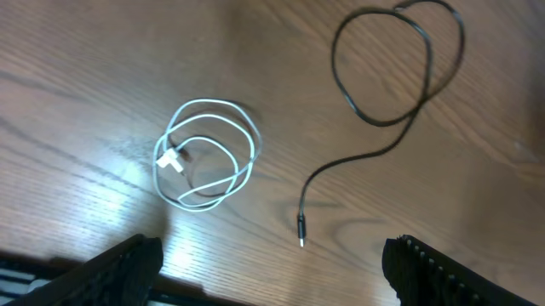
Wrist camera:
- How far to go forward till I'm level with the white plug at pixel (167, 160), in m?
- 0.23 metres.
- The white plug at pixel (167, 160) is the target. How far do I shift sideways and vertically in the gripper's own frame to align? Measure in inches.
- Left 5 inches / down 3 inches.
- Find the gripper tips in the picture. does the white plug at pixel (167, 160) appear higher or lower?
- Higher.
